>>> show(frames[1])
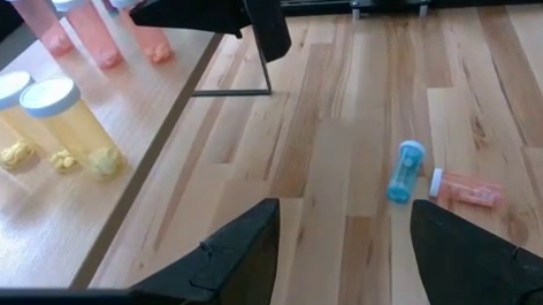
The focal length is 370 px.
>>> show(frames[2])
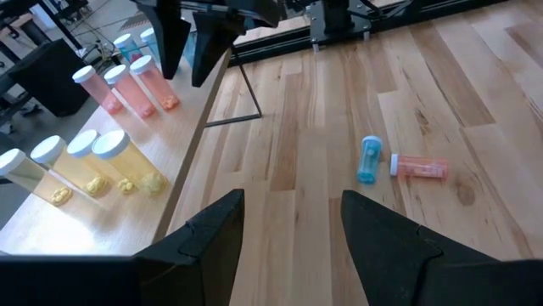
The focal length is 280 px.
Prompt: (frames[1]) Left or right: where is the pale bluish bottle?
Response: Right.

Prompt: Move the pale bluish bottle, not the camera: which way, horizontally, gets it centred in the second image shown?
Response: Left.

